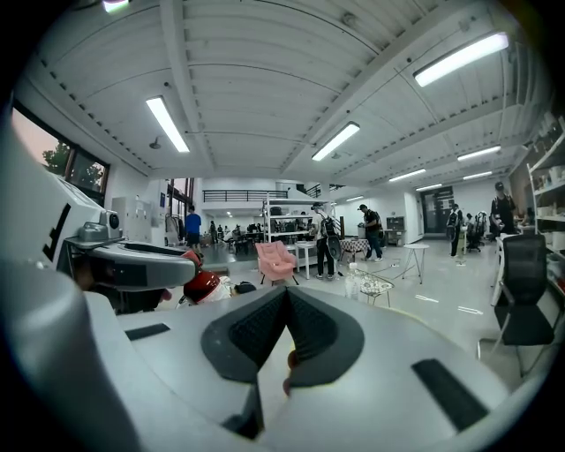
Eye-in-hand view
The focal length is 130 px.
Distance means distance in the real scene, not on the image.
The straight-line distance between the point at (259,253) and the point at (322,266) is 1.42 m.
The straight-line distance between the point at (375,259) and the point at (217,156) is 5.24 m.
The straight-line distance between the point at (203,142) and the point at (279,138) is 1.47 m.
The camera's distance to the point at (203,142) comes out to 2.10 m.
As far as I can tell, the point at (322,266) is 2.85 m from the camera.
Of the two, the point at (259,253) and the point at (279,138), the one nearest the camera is the point at (279,138).
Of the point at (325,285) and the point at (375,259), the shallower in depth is the point at (325,285).
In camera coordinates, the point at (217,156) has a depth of 2.94 m.
